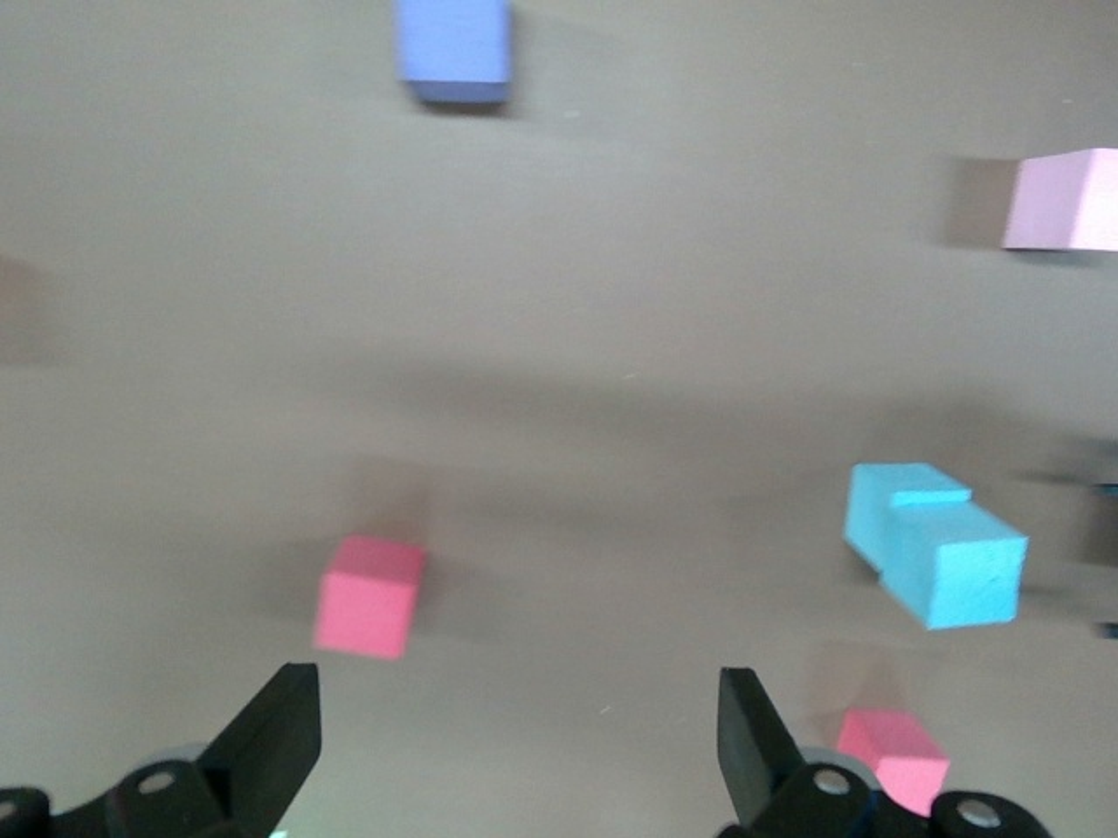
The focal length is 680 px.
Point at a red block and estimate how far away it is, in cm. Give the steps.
Position in the image: (371, 583)
Endpoints: (357, 653), (378, 540)
Size in the image = √((378 - 357)² + (653 - 540)²) = 115 px
Real size ≈ 8.1 cm
Distance from the camera = focal length · real size / size in the image = 680 · 8.1 / 115 = 47.9 cm
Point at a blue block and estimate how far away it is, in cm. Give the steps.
Position in the image: (451, 42)
Endpoints: (397, 52), (509, 52)
Size in the image = 509 - 397 = 112 px
Real size ≈ 6.1 cm
Distance from the camera = focal length · real size / size in the image = 680 · 6.1 / 112 = 37.0 cm
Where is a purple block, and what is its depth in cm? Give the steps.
Position in the image: (1066, 196)
Endpoints: (1060, 156), (1060, 248)
Size in the image = 248 - 156 = 92 px
Real size ≈ 6.0 cm
Distance from the camera = focal length · real size / size in the image = 680 · 6.0 / 92 = 44.3 cm
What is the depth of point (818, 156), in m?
0.458
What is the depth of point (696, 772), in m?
0.602
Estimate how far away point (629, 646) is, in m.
0.560
